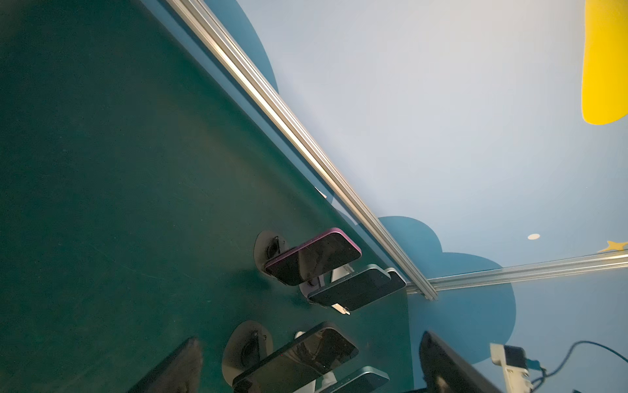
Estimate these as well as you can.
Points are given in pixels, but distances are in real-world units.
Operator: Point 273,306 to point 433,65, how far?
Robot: 452 millimeters.
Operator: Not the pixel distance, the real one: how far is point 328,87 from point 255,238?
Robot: 290 millimeters.
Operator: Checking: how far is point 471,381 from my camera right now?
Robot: 66 millimeters.
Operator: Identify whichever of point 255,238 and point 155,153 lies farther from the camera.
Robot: Point 255,238.
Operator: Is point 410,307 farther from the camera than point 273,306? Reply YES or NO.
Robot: YES.
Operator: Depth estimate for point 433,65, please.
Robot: 355 millimeters.
